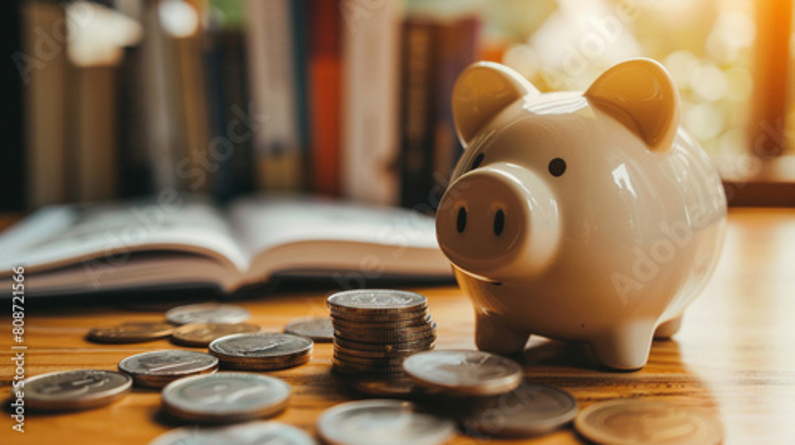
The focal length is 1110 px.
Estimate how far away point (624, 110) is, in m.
0.262
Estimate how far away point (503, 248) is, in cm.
24.5
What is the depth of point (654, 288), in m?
0.260
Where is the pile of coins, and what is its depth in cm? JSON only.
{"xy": [379, 331], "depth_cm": 26.0}
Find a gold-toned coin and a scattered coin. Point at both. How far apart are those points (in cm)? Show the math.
Gold-toned coin: at (209, 332), depth ≈ 29.9 cm
Scattered coin: at (224, 398), depth ≈ 23.6 cm
Offset across the image ≈ 1.6 cm
Depth offset = 29.9 − 23.6 = 6.3 cm
Total distance = √(offset across the image² + depth offset²) = √(1.6² + 6.3²) = 6.5 cm
